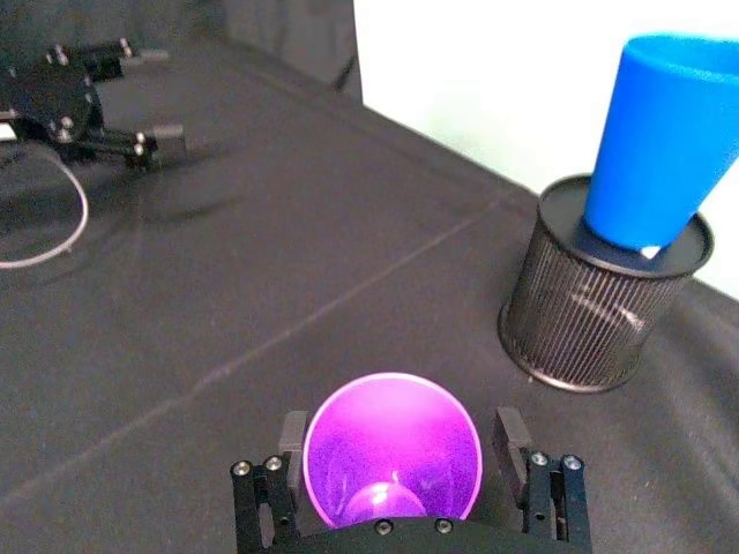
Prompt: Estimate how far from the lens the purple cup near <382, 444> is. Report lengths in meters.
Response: 0.172 metres

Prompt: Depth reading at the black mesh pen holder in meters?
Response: 0.231 metres

